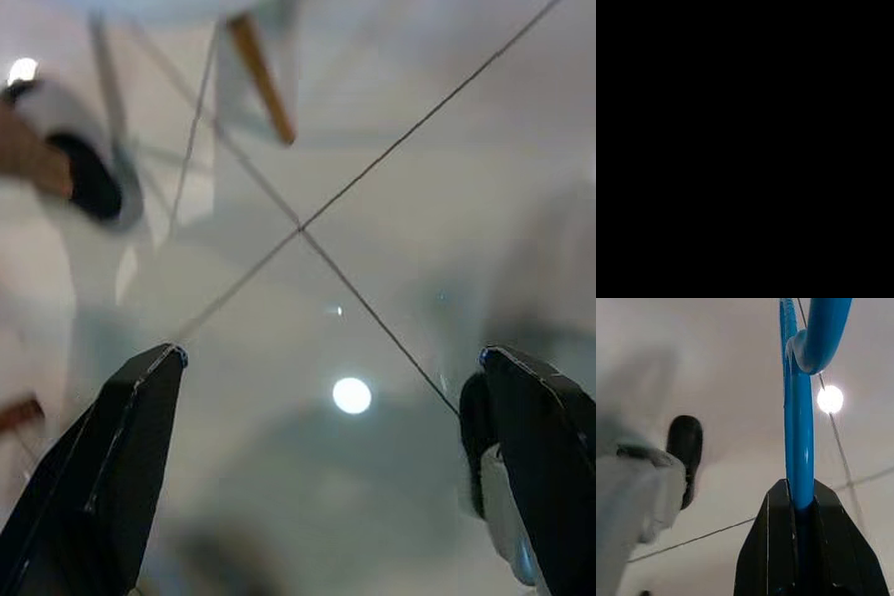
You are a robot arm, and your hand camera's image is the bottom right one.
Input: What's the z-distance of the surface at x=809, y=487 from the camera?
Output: 8.2 centimetres
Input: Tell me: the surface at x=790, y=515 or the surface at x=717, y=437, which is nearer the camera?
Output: the surface at x=790, y=515
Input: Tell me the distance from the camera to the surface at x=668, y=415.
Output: 64.3 centimetres
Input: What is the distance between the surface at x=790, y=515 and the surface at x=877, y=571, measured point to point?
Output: 2.4 centimetres
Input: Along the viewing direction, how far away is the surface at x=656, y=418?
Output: 64.5 centimetres
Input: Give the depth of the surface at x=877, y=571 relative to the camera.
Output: 6.6 centimetres
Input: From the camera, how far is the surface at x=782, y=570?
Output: 6.6 centimetres
